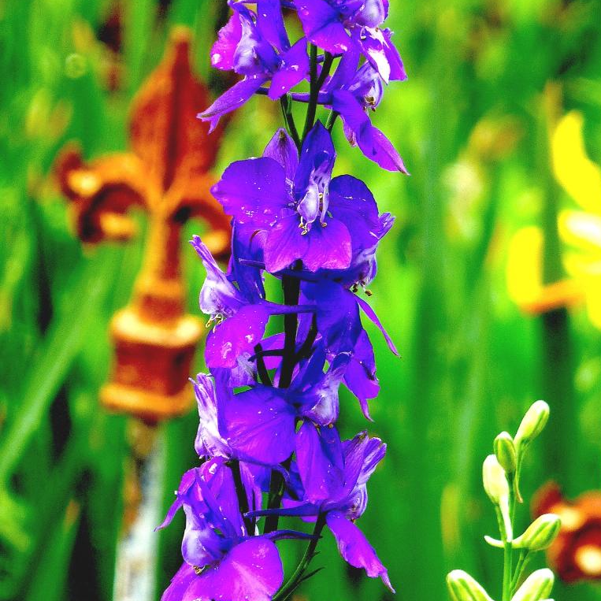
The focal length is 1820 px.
* **physical length of the purple petal seen at <356, 547> (mm):** 22
* **lens-to-purple flower cluster distance (mm):** 398
* **the purple petal seen at <356, 547> distance from the purple flower cluster seen at <283, 288> (mm):** 59
